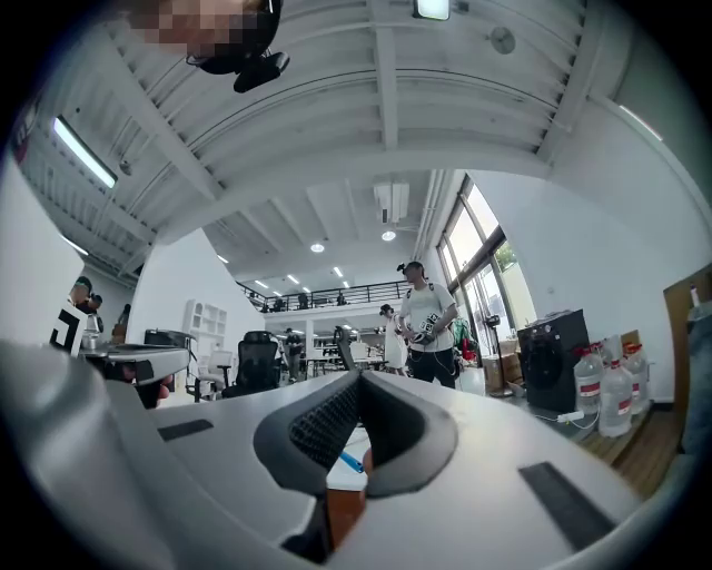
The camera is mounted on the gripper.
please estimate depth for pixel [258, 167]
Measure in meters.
1.54 m
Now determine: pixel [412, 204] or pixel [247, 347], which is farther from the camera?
Pixel [412, 204]
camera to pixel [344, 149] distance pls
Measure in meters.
1.47 m
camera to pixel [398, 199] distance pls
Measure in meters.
5.57 m
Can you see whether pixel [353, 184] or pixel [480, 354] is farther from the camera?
Pixel [353, 184]
